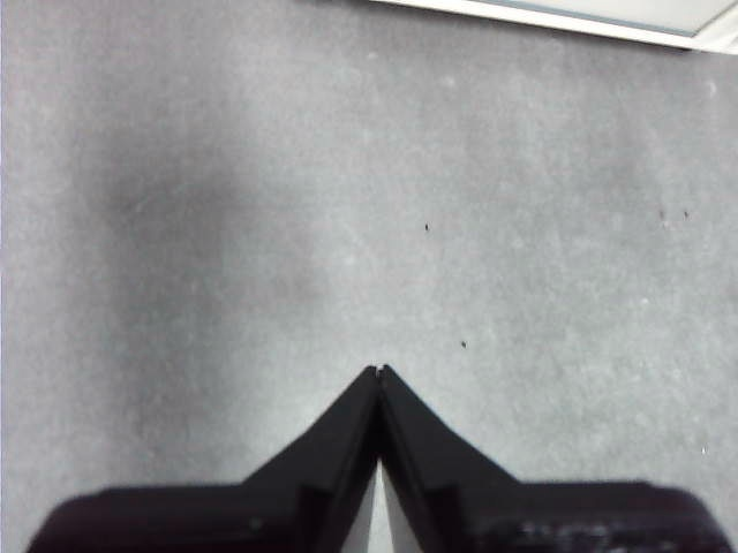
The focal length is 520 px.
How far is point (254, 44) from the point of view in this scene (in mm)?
307

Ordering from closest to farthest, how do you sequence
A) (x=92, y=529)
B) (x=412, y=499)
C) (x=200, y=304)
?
1. (x=92, y=529)
2. (x=412, y=499)
3. (x=200, y=304)

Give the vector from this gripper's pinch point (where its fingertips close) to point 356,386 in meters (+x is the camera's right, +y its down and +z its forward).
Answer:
(-0.006, -0.005, -0.006)

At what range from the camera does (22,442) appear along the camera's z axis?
8.84 inches

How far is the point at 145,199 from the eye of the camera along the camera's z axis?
266 millimetres

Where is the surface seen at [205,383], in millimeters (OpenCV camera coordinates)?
(-83, 51, 255)

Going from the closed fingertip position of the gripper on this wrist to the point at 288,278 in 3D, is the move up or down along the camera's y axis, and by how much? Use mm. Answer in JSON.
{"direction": "up", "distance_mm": 29}

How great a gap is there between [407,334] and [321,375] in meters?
0.055

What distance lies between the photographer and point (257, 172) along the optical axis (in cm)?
28.9

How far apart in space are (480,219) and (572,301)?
0.081 m

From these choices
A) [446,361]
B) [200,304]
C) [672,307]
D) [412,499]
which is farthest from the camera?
[672,307]

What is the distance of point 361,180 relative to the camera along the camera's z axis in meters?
0.310

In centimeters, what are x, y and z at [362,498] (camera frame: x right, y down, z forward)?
(-0.3, 4.1, 9.8)

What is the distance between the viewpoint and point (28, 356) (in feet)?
0.764

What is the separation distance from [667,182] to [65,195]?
1.299ft

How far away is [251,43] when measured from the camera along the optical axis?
307mm

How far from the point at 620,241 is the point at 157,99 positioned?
0.308 metres

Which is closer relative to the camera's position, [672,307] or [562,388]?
[562,388]

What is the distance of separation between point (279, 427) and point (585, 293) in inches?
8.43

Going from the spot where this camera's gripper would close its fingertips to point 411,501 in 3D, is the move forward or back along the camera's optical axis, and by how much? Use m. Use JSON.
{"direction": "back", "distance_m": 0.041}

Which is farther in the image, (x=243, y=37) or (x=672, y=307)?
(x=672, y=307)

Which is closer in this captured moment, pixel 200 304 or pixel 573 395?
pixel 200 304

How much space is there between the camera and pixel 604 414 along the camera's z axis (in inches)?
12.94

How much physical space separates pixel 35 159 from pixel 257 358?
0.471ft

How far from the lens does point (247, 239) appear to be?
27.9cm

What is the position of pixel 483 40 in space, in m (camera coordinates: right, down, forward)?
(0.074, -0.165, 0.367)

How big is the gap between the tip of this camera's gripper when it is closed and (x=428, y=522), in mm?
54
